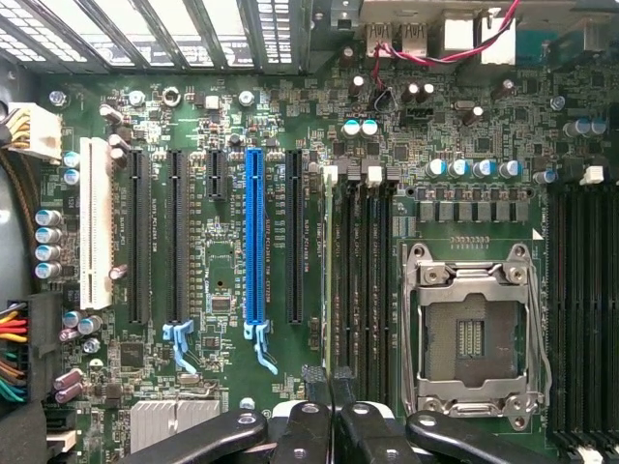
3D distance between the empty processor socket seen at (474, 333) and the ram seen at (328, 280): 0.085 metres
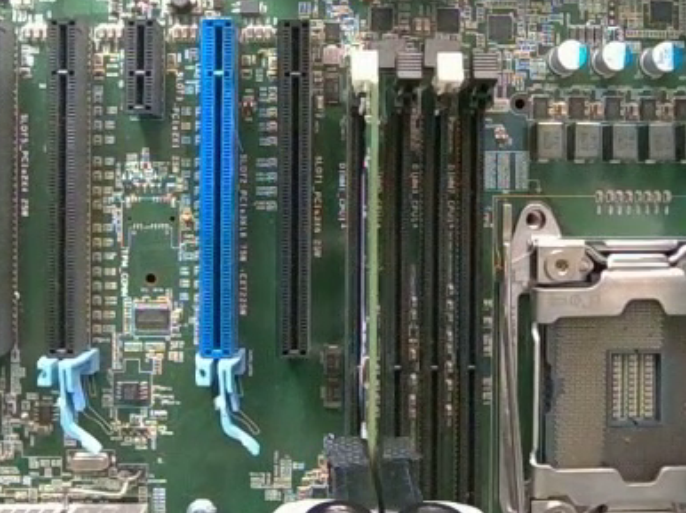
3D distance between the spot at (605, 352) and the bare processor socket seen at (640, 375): 0.012 metres
